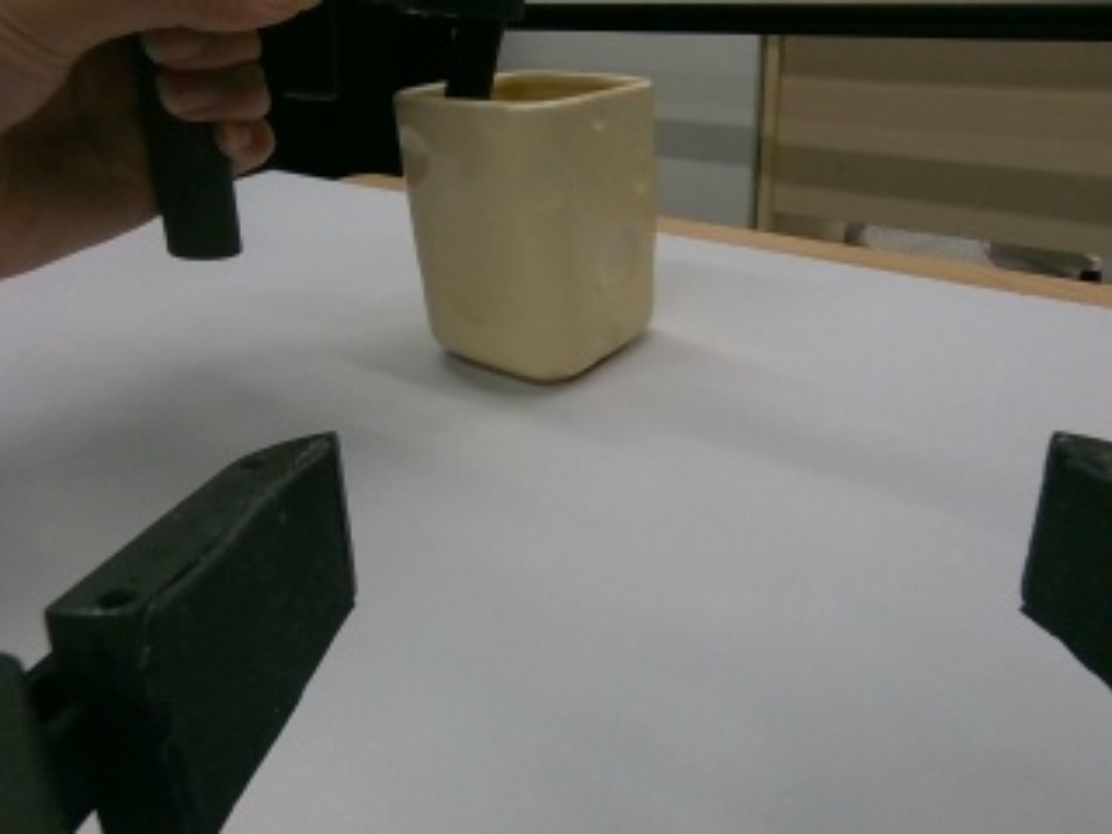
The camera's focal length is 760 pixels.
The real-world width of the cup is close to 10 cm.
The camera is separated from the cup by 26 cm.
